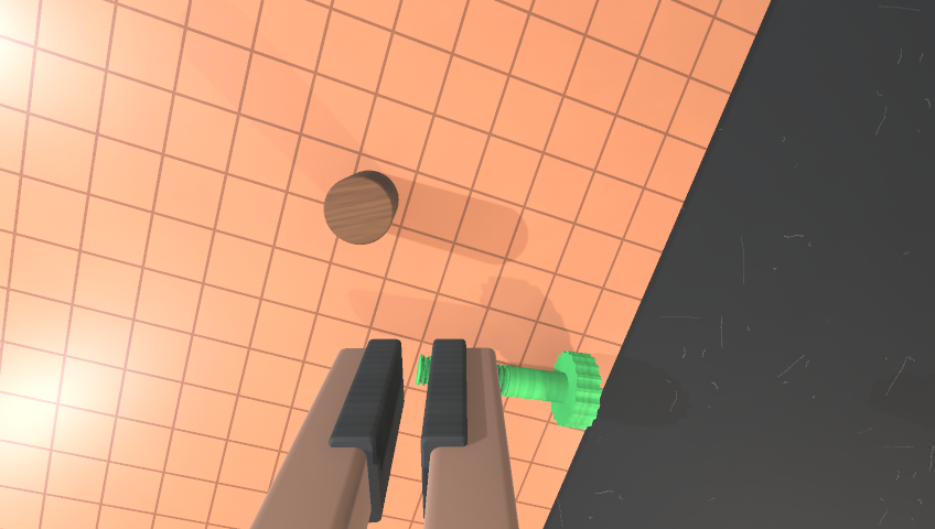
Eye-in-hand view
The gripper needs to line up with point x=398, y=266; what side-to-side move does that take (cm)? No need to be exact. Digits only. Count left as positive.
2
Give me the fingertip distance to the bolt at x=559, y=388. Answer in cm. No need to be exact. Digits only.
15
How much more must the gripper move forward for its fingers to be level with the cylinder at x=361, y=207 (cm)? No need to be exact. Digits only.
9
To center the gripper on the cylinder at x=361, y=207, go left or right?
left
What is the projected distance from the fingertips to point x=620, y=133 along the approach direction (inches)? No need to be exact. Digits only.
6
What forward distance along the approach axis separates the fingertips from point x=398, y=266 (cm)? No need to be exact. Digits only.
13
